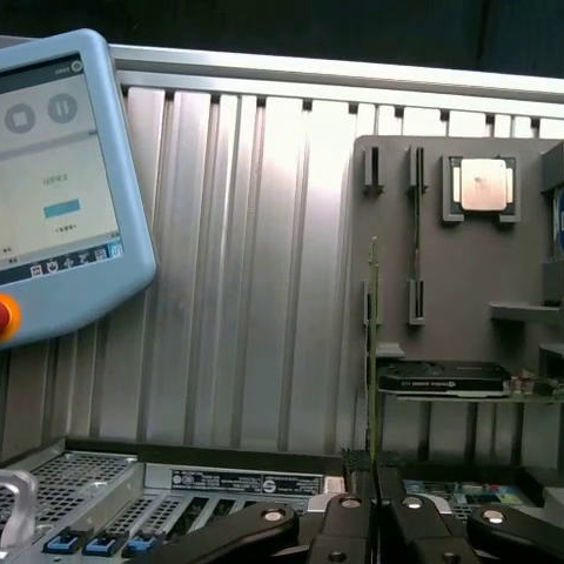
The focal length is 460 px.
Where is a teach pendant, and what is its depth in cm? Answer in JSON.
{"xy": [45, 176], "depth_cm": 35.7}
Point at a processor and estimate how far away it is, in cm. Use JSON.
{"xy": [483, 186], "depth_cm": 37.5}
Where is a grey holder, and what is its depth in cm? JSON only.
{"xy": [468, 269], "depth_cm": 38.6}
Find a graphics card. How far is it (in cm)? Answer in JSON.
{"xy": [444, 377], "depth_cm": 31.2}
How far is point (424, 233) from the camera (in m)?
0.385
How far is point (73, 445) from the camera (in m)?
0.379
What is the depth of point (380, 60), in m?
1.243
